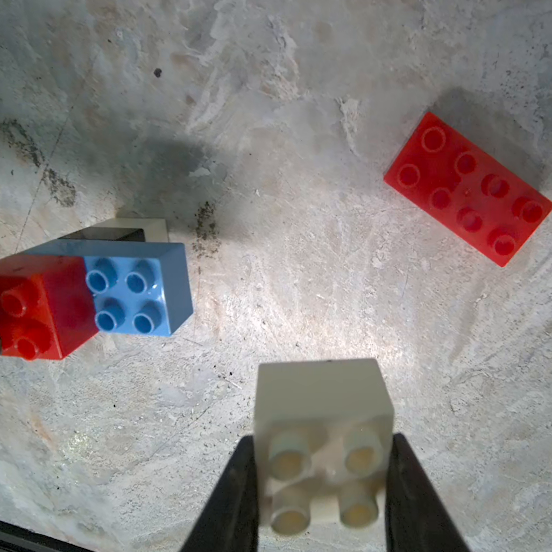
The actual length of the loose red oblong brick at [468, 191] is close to 0.062 m.
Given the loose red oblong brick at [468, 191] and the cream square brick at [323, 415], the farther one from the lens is the loose red oblong brick.
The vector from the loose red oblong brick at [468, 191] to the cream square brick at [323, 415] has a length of 0.106 m.
